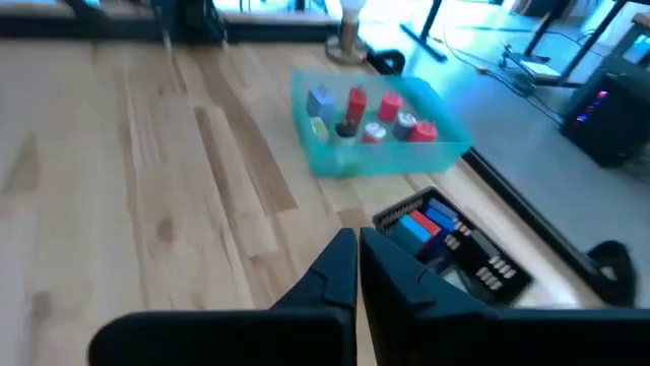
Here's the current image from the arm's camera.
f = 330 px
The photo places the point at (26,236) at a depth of 0.317 metres.
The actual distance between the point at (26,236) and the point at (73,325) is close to 0.113 metres.
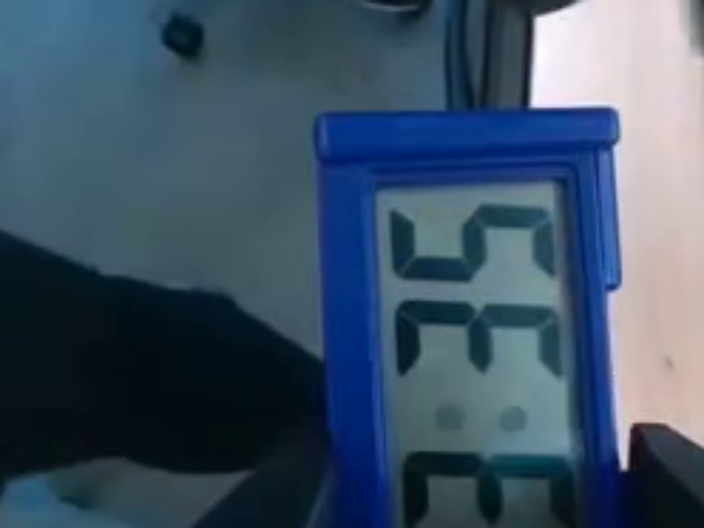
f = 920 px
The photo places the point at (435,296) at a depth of 0.104 metres.
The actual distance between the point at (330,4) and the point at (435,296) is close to 1.386 metres.
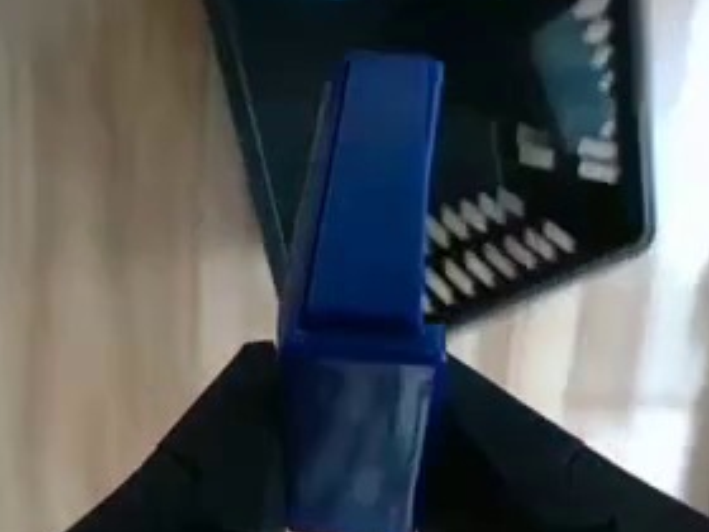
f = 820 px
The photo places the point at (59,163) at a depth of 0.216 metres.
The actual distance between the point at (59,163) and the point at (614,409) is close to 0.240 metres.
